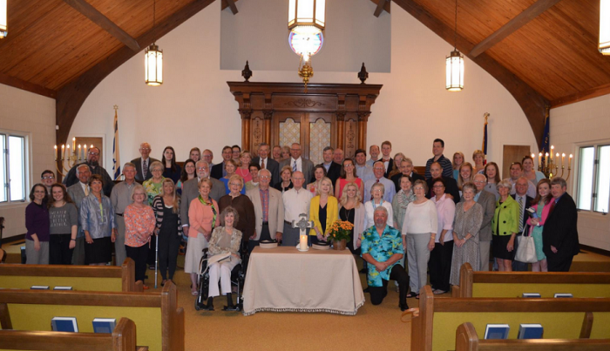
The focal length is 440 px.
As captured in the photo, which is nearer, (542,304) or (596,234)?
(542,304)

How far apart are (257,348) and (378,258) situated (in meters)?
1.99

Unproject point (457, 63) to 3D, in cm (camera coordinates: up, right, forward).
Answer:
(191, 260, 742)

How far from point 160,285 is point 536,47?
772 cm

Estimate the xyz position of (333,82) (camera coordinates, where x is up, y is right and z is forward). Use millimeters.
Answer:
(2176, 661, 10172)

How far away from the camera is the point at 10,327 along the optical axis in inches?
112

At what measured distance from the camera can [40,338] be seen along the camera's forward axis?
6.51ft

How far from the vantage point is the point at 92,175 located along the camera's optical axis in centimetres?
557

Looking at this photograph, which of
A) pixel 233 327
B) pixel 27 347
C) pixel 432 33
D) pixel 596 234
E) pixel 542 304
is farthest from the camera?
pixel 432 33

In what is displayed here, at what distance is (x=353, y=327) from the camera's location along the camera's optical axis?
182 inches

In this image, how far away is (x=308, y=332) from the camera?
4449 millimetres

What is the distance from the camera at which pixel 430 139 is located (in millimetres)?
10227

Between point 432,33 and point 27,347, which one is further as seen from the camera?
point 432,33

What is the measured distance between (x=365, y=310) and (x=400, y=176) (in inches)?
89.4

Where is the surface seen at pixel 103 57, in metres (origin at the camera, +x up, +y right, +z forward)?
(2.64, -4.52, 9.77)

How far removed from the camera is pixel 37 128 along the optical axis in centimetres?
914

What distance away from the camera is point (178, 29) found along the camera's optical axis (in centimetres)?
1007

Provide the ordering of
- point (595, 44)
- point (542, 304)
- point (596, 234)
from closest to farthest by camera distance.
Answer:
point (542, 304), point (595, 44), point (596, 234)

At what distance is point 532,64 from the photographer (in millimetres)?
8859

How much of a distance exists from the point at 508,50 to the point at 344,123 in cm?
366

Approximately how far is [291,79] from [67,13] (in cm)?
468

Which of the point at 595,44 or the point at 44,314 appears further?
the point at 595,44

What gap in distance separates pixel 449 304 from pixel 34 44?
806 centimetres
